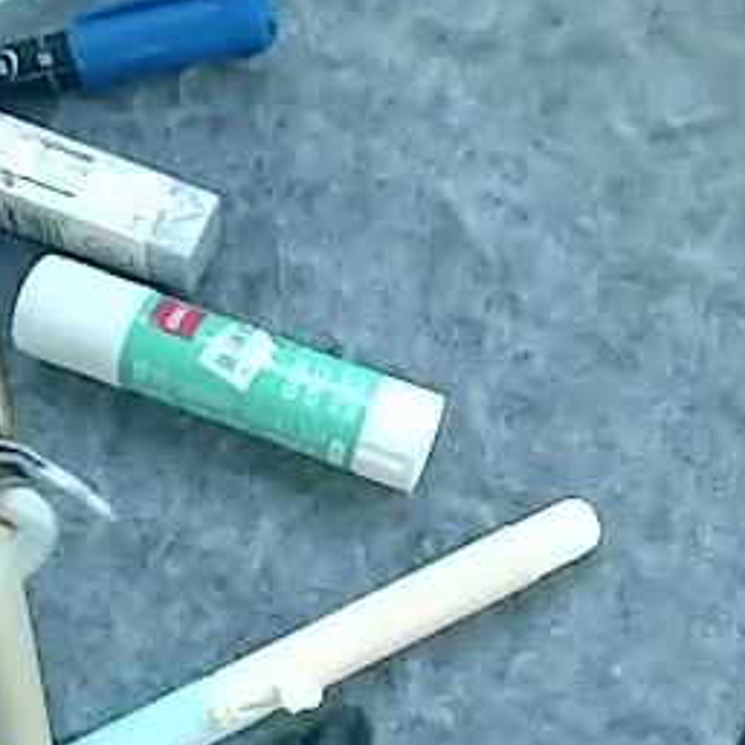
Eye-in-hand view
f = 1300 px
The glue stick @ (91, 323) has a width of 19mm.
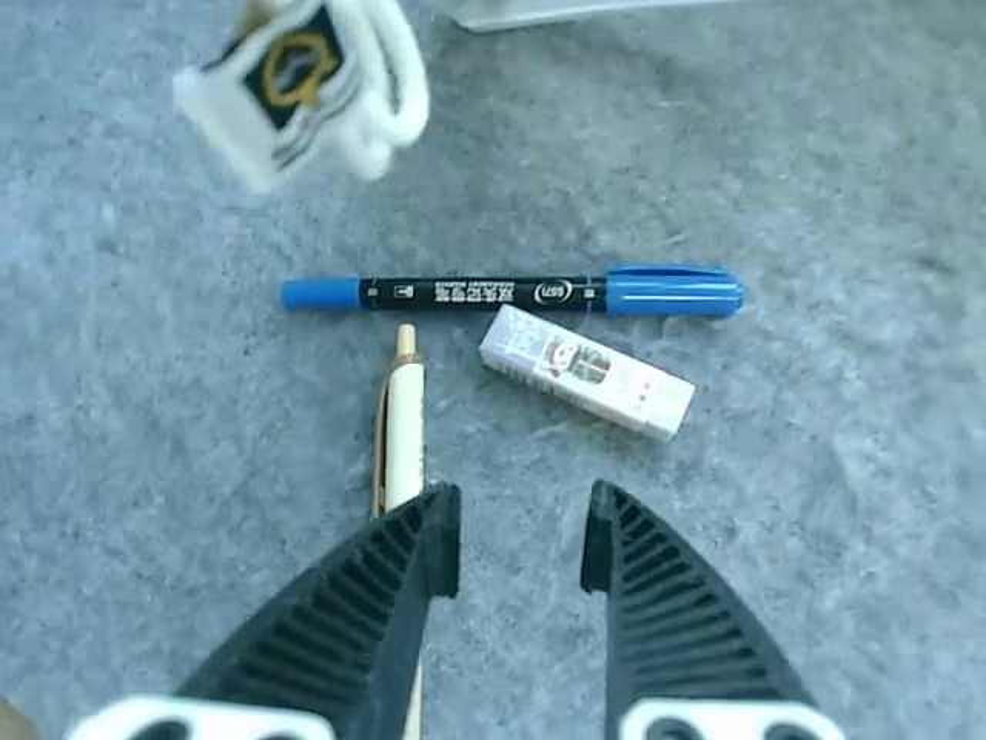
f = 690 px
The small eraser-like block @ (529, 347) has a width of 18mm.
